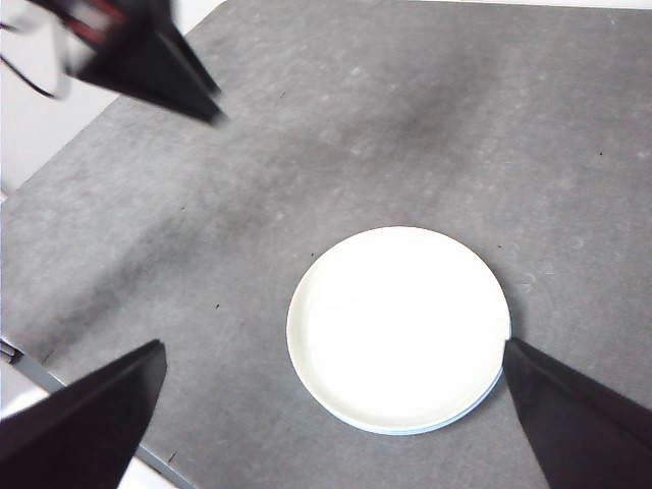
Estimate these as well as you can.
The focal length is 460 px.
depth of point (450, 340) 42.5 cm.
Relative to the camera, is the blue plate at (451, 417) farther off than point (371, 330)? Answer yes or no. No.
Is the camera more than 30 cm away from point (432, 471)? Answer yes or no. Yes.
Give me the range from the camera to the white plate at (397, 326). 44.4 cm.
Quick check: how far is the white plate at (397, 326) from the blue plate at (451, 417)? 10.0 cm.
